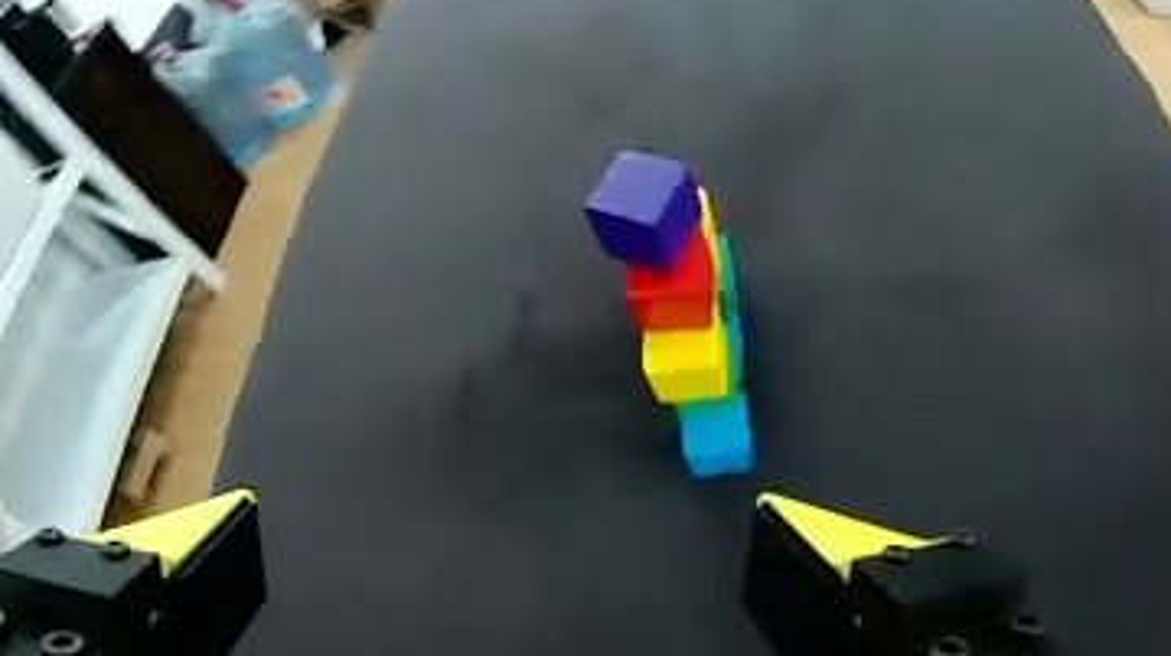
Input: is the small purple cube seen at [647, 203] narrow enough for a gripper opening of 88 mm? Answer yes or no.
Output: yes
Input: In the image, should the small purple cube seen at [647, 203] move up or down to reach the yellow cube seen at [683, 360]?
Output: down
